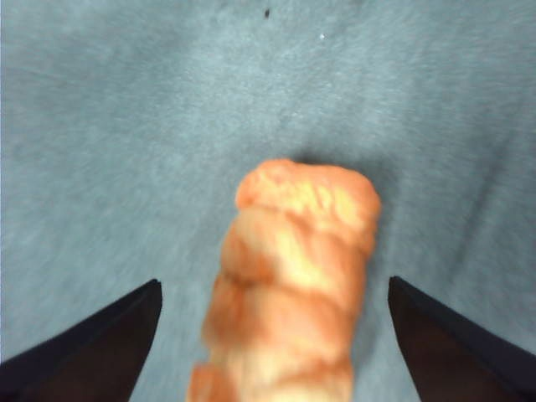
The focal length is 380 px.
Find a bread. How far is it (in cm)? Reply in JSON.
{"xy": [298, 246], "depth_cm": 12.6}
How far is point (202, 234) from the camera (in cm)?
17.9
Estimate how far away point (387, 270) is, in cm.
16.5
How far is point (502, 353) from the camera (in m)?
0.077
